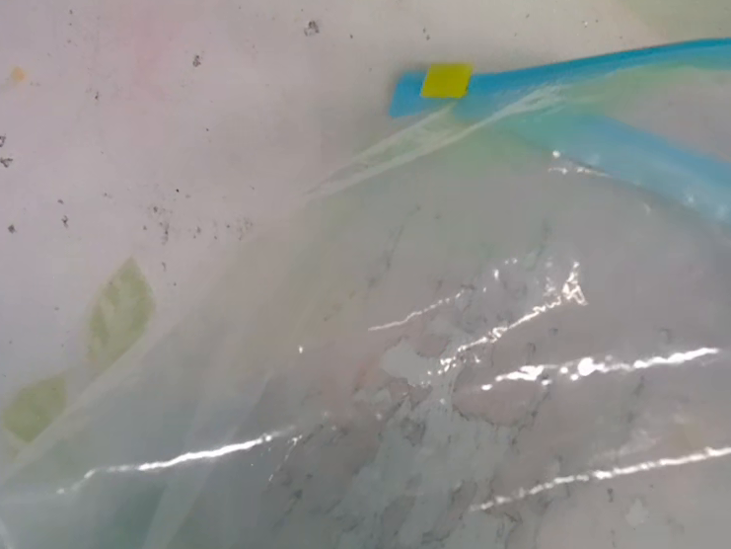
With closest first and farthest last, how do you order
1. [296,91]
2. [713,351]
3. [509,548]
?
[509,548] < [713,351] < [296,91]

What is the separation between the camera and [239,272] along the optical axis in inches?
7.40

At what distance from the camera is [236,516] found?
165 millimetres

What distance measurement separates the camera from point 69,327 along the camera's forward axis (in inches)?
7.11

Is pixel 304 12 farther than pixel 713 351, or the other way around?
pixel 304 12

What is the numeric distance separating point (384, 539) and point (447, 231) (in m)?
0.083

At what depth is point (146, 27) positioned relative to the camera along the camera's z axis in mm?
214

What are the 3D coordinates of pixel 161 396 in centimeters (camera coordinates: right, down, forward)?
(-5.4, 3.1, 17.5)

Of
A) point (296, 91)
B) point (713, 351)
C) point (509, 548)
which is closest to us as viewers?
point (509, 548)

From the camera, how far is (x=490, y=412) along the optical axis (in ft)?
0.582

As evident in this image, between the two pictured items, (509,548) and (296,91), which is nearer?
(509,548)

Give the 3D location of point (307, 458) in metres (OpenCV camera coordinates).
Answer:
(-0.015, 0.046, 0.171)

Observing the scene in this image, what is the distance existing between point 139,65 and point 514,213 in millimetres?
118

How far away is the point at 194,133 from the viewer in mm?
202

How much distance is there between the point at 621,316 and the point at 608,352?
11mm

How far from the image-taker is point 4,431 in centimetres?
17.1

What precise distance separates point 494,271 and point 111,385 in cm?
10.9

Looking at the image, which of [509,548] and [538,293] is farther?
[538,293]

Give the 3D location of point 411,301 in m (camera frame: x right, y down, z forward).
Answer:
(0.013, 0.009, 0.187)

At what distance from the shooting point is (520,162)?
20.4 centimetres

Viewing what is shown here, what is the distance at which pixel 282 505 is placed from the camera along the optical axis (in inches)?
6.55

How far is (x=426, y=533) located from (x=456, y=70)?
0.428 ft

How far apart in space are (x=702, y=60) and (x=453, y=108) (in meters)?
0.083
